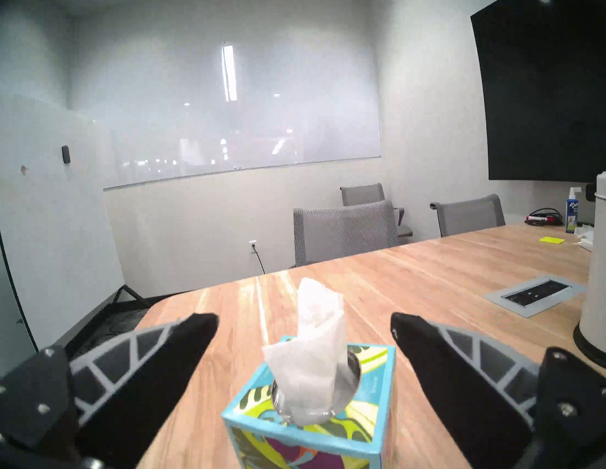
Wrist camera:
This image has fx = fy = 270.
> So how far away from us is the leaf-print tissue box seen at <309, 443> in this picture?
5.7 in
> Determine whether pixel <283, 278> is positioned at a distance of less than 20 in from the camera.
no
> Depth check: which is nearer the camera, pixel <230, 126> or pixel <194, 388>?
pixel <194, 388>
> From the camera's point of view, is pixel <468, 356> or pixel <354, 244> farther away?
pixel <354, 244>
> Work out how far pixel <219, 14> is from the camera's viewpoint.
90.4 in
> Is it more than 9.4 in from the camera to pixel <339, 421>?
no
